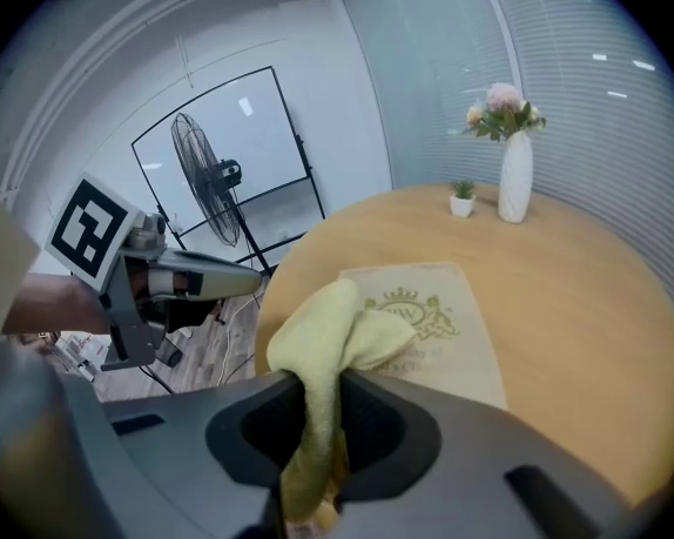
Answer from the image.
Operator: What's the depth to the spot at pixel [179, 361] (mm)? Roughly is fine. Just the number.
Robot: 1149
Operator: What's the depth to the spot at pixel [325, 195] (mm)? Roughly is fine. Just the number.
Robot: 1556
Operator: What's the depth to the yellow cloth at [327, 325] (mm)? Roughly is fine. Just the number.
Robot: 106
